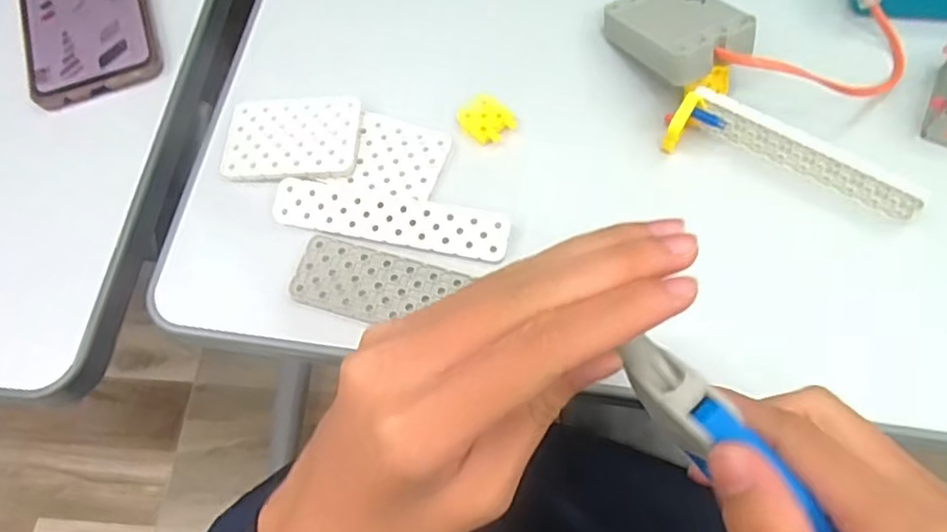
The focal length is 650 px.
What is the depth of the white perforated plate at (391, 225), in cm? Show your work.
Opposite edges: (274, 198), (508, 241)
Physical size ~ 12.5 cm
Size in pixels = sqrt((508 - 274)**2 + (241 - 198)**2) = 238 px
Depth = focal length * physical size / size in pixels = 650 * 12.5 / 238 = 34.1 cm
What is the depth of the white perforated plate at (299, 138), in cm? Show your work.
Opposite edges: (225, 142), (358, 136)
Physical size ~ 7.4 cm
Size in pixels = sqrt((358 - 225)**2 + (142 - 136)**2) = 133 px
Depth = focal length * physical size / size in pixels = 650 * 7.4 / 133 = 36.2 cm
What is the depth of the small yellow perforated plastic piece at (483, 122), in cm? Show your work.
Opposite edges: (466, 135), (504, 104)
Physical size ~ 2.7 cm
Size in pixels = sqrt((504 - 466)**2 + (135 - 104)**2) = 49 px
Depth = focal length * physical size / size in pixels = 650 * 2.7 / 49 = 35.8 cm
